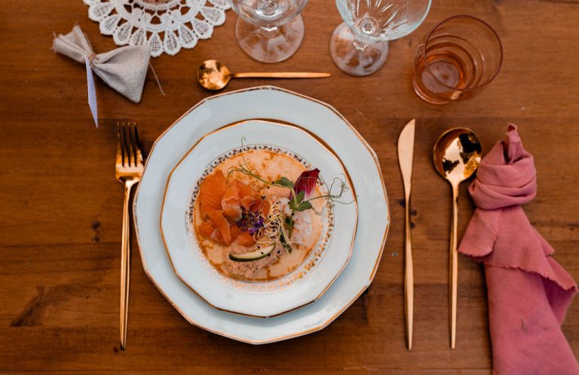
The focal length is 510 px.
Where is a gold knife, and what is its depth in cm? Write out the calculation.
Pixel: (407, 239)
Edges: (407, 124), (409, 348)
Size in pixels = √((409 - 407)² + (348 - 124)²) = 224 px
Actual size ≈ 22.4 cm
Distance = focal length × actual size / size in pixels = 510 × 22.4 / 224 = 51.0 cm
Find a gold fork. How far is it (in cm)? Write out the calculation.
Pixel: (128, 179)
Edges: (124, 348), (128, 124)
Size in pixels = √((128 - 124)² + (348 - 124)²) = 224 px
Actual size ≈ 22.2 cm
Distance = focal length × actual size / size in pixels = 510 × 22.2 / 224 = 50.5 cm
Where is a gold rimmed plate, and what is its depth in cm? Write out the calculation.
Pixel: (317, 127)
Edges: (210, 97), (321, 328)
Size in pixels = √((321 - 210)² + (328 - 97)²) = 256 px
Actual size ≈ 24.5 cm
Distance = focal length × actual size / size in pixels = 510 × 24.5 / 256 = 48.8 cm
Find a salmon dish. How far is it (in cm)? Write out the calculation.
Pixel: (260, 214)
Edges: (201, 247), (343, 185)
Size in pixels = √((343 - 201)² + (247 - 185)²) = 155 px
Actual size ≈ 14.8 cm
Distance = focal length × actual size / size in pixels = 510 × 14.8 / 155 = 48.7 cm
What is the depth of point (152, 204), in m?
0.490
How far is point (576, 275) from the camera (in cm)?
52.0
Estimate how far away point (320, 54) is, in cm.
52.9
